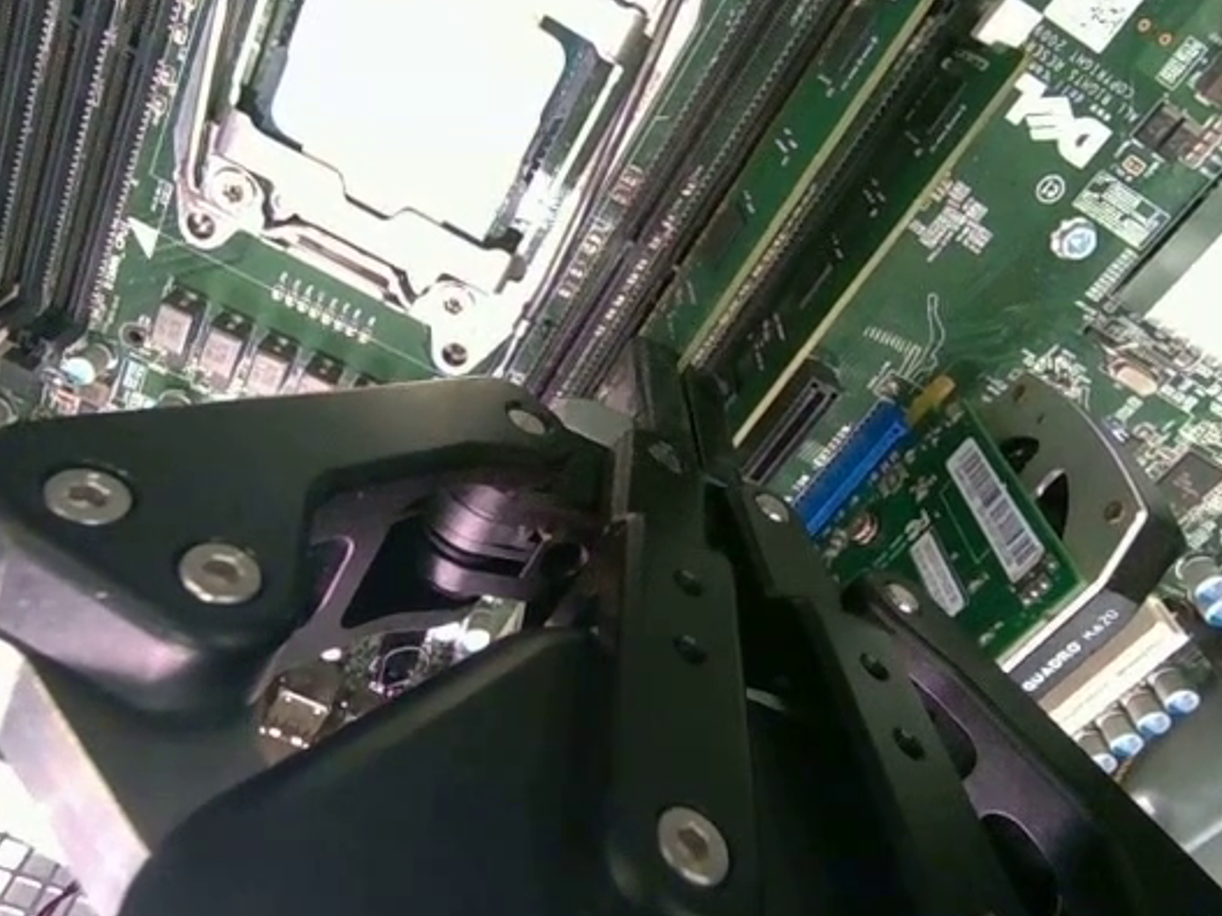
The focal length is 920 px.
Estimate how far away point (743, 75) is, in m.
0.162
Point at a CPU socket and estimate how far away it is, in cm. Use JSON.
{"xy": [430, 68], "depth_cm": 15.8}
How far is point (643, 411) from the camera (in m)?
0.147
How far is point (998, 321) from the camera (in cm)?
18.5
